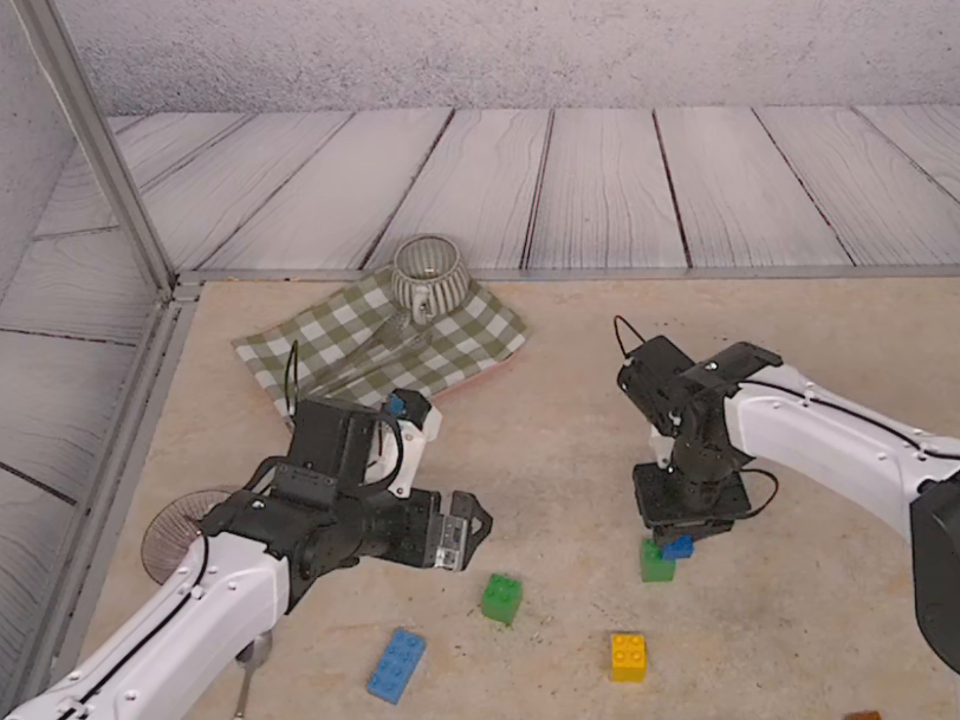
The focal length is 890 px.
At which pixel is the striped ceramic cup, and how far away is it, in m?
(430, 280), 1.131 m
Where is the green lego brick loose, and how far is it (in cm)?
(500, 595), 90.0 cm
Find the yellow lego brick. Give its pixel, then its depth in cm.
(628, 653), 85.5 cm
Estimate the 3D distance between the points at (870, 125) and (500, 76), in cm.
46.0
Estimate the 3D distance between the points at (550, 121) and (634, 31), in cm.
15.0
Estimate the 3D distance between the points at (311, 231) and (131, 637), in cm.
79.5
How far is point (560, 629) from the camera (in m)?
0.913
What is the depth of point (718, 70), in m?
1.045
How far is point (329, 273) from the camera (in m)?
1.265
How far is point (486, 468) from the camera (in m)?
1.040
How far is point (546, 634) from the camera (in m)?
0.909
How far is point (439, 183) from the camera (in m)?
1.162
